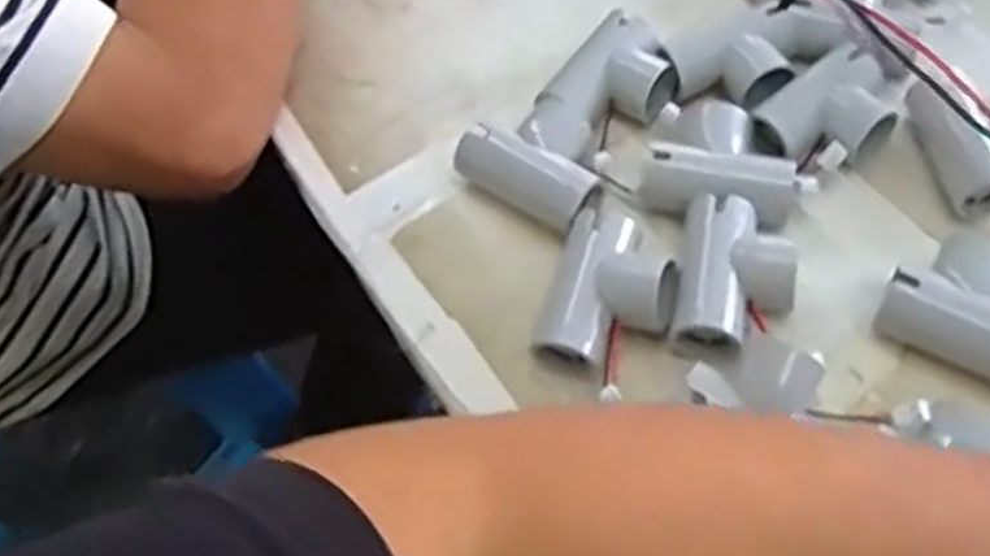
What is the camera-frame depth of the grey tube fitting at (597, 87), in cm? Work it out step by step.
Edges: (651, 29), (543, 149)
Real span across the line of sight ≈ 8.6 cm
Span in the image = √((651 - 543)² + (149 - 29)²) = 161 px
Focal length ≈ 1000 px
Distance = focal length · real span / span in the image = 1000 · 8.6 / 161 = 53.4 cm
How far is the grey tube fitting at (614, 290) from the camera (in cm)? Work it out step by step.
Edges: (613, 195), (561, 359)
Real span across the line of sight ≈ 7.9 cm
Span in the image = √((613 - 561)² + (359 - 195)²) = 172 px
Distance = focal length · real span / span in the image = 1000 · 7.9 / 172 = 45.9 cm
